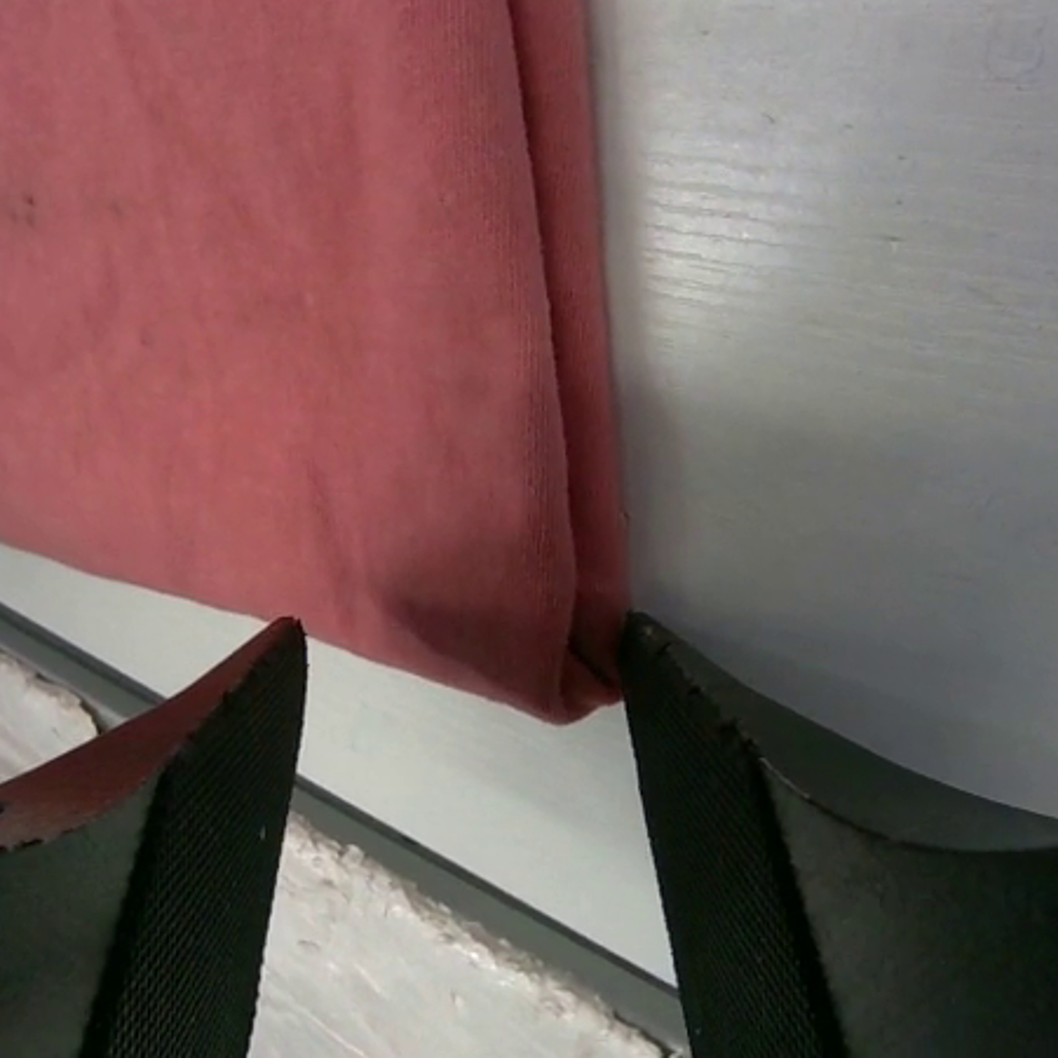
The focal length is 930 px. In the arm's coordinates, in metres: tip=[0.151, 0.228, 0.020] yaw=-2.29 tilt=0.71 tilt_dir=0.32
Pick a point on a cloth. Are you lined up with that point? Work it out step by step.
Cloth: pixel (179, 249)
Going straight down, the gripper lands at: (468, 620)
Gap right in the picture ≈ -0.066 m
Gap up in the picture ≈ 0.048 m
Picture right, in the arm's axes = (cos(yaw), sin(yaw)) = (cos(-2.29), sin(-2.29)) = (-0.659, -0.752)
Picture up, in the arm's axes = (-sin(yaw), cos(yaw)) = (0.752, -0.659)
Move = gap right × picture right + gap up × picture up = -0.066 × (-0.659, -0.752) + 0.048 × (0.752, -0.659) = (0.080, 0.018) m
New position = tip + move = (0.151, 0.228) + (0.080, 0.018) = (0.231, 0.246) m
Distance to move = √(0.080² + 0.018²) = 0.082 m
Lined up (within 0.02 m)? 0.082 ≥ 0.02, so no
